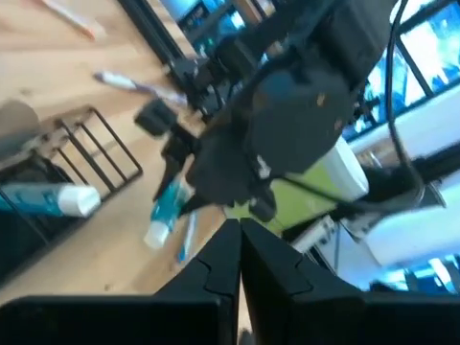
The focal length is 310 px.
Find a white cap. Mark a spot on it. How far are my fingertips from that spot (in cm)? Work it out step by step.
Where the fingertips would meet: pixel (242, 229), depth ≈ 11.0 cm
White cap: pixel (79, 196), depth ≈ 22.6 cm
Forward = object depth − fingertip depth = 22.6 − 11.0 = 11.6 cm
Right of the fingertips ≈ -10.8 cm
Down from the fingertips ≈ -0.3 cm
Distance = √(forward² + right² + down²) = √(11.6² + (-10.8)² + (-0.3)²) = 15.9 cm
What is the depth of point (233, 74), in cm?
57.9
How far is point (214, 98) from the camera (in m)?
0.64
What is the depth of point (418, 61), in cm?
371.7
